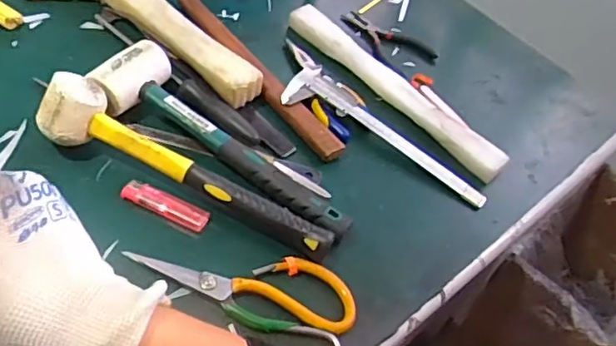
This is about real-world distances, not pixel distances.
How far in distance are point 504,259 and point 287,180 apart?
547mm

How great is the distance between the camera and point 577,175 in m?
0.592

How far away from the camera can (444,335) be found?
43.07 inches

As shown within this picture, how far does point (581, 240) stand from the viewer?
125.4 cm

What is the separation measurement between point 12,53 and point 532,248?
807 millimetres

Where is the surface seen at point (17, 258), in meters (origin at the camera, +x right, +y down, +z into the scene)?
(-0.126, 0.037, 0.243)

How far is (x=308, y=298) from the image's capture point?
0.463 metres

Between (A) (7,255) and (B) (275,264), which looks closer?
(A) (7,255)

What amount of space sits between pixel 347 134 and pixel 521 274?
494 mm

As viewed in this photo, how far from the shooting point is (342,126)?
57.2 centimetres

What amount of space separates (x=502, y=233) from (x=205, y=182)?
0.921 ft

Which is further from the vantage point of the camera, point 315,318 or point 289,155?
point 289,155

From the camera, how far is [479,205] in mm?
544

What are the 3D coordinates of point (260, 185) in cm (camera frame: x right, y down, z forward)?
(-4.3, 1.1, 50.9)

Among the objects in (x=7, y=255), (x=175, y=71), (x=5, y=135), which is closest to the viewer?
(x=7, y=255)

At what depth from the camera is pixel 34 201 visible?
259 mm

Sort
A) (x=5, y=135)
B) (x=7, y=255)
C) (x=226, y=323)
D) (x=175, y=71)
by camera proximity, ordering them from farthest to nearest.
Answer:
(x=175, y=71) > (x=5, y=135) > (x=226, y=323) > (x=7, y=255)

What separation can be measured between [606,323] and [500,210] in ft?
3.163

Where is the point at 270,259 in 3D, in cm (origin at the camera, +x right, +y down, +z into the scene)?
(-3.2, 7.4, 47.9)

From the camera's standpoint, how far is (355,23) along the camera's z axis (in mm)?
696

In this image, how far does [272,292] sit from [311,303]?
0.036m

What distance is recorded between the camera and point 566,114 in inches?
25.46

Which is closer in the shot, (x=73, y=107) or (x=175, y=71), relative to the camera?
(x=73, y=107)
